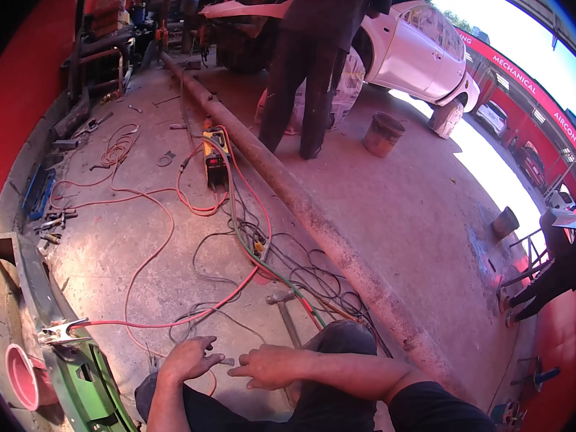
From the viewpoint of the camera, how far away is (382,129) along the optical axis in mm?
1571

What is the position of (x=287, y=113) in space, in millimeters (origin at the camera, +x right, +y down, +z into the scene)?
(-3, -578, 1146)

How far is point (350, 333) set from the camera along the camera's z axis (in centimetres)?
38.8

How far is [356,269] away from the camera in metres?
0.745

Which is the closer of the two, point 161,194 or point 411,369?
point 411,369

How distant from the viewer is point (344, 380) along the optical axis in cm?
29.0

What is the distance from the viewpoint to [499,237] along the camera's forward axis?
1.574 metres

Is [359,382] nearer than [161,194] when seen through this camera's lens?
Yes

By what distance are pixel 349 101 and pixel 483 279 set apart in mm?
1854

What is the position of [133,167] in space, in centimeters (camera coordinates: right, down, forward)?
(-93.5, -30.4, 106.9)

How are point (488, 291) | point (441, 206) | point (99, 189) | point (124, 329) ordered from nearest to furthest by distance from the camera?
1. point (124, 329)
2. point (99, 189)
3. point (488, 291)
4. point (441, 206)

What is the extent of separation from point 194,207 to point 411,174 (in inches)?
70.23

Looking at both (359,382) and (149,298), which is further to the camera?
(149,298)

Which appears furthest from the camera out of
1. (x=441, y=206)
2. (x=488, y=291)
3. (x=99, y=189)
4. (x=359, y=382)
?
(x=441, y=206)

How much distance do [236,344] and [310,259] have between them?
505 mm

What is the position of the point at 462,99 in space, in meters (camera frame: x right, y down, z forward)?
(2.770, -1.918, 2.315)

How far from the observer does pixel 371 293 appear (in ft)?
2.325

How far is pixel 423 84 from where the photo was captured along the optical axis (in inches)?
76.03

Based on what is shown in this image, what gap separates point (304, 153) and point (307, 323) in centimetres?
104.0

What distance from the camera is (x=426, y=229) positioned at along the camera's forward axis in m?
1.357

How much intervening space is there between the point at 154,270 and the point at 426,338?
3.632ft

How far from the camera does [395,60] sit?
146.0cm

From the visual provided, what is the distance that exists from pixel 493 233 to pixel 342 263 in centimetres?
225.5
